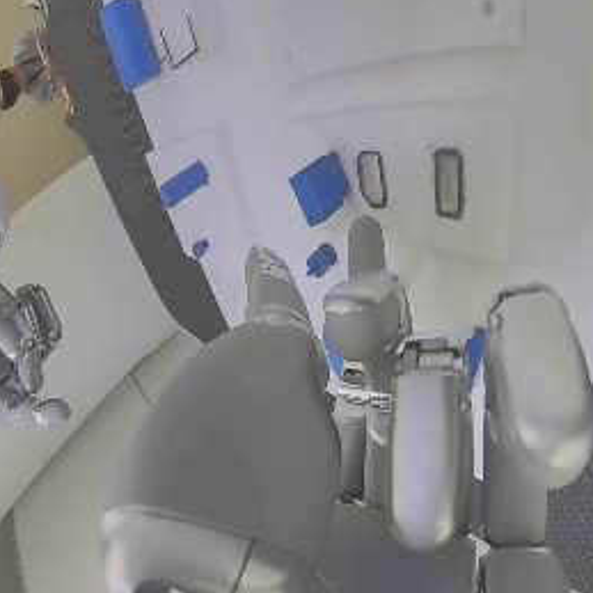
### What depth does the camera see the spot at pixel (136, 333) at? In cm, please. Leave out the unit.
136.4

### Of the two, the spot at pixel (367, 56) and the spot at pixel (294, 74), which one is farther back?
spot at pixel (294, 74)

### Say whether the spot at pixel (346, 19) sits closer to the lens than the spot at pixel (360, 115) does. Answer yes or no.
yes

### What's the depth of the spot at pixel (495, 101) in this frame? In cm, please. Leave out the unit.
8.5

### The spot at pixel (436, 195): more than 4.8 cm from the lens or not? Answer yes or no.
yes

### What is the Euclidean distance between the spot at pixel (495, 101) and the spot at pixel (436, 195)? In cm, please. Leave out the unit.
3.9

